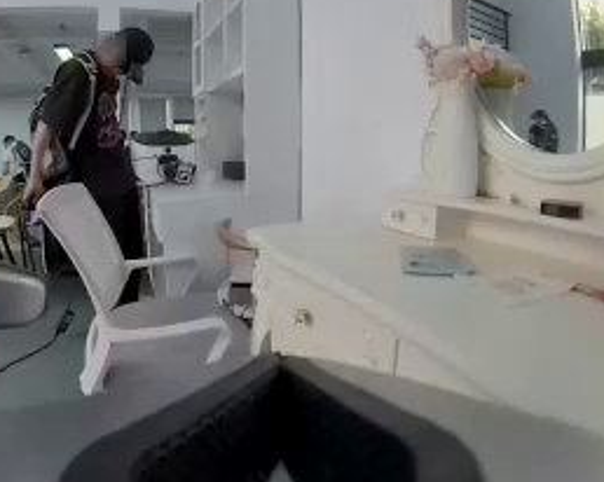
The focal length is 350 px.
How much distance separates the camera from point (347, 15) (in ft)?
3.349

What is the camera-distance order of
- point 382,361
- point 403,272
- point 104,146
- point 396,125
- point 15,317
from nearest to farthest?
point 15,317
point 382,361
point 403,272
point 396,125
point 104,146

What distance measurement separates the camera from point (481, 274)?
1.684ft

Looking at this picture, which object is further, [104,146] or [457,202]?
[104,146]

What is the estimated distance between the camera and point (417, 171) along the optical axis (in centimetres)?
88.2

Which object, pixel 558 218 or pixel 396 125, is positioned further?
pixel 396 125

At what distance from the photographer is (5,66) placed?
3.238 metres

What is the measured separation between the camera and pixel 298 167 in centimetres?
145.8

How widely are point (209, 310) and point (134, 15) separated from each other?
123.72 inches

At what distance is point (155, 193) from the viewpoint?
1.398 m

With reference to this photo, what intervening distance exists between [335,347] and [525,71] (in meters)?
0.652

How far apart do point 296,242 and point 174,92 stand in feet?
10.923

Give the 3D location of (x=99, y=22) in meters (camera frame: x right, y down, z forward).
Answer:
(-1.892, -1.969, 2.608)

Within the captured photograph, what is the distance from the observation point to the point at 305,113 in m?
1.374

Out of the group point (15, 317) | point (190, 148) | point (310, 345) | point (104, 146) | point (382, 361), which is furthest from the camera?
point (190, 148)

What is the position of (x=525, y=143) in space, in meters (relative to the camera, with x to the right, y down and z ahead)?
(0.448, -0.182, 0.620)

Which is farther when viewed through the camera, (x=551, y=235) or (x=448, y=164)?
(x=448, y=164)

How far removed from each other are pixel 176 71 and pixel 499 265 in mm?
3670

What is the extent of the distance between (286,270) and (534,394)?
0.456 meters

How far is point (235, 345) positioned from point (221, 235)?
37.1 centimetres

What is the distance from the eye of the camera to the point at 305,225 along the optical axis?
85.7cm

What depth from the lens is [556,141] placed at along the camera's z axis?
581 millimetres

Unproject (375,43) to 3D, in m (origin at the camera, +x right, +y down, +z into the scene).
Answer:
(0.221, -0.578, 0.928)
